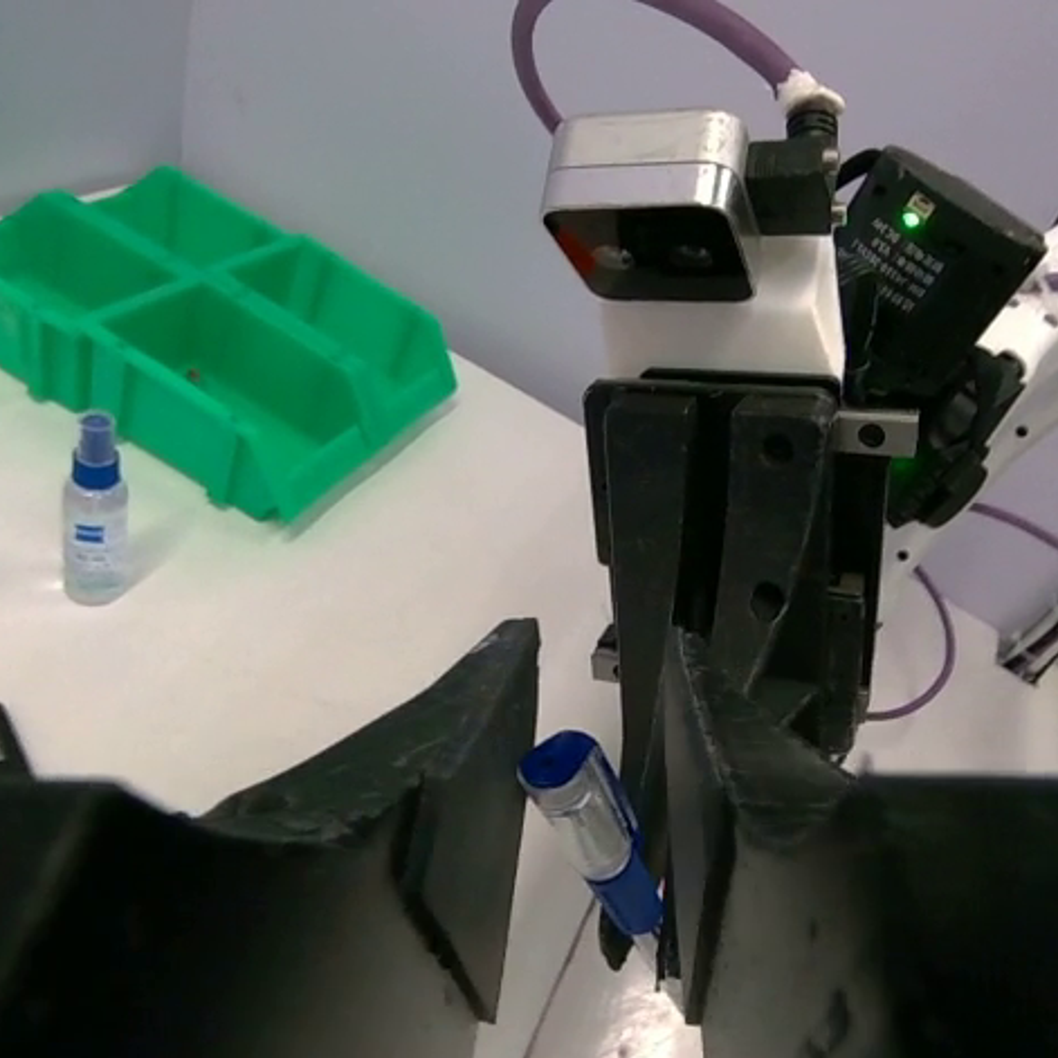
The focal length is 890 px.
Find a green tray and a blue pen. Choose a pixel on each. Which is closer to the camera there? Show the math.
Green tray: at (243, 353), depth: about 67.4 cm
Blue pen: at (569, 780), depth: about 12.5 cm
Compare the depths: 12.5 < 67.4
Answer: blue pen
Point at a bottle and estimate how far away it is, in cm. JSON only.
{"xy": [95, 495], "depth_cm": 46.8}
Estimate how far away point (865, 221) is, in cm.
25.4
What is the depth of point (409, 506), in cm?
68.8
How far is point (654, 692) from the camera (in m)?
0.194
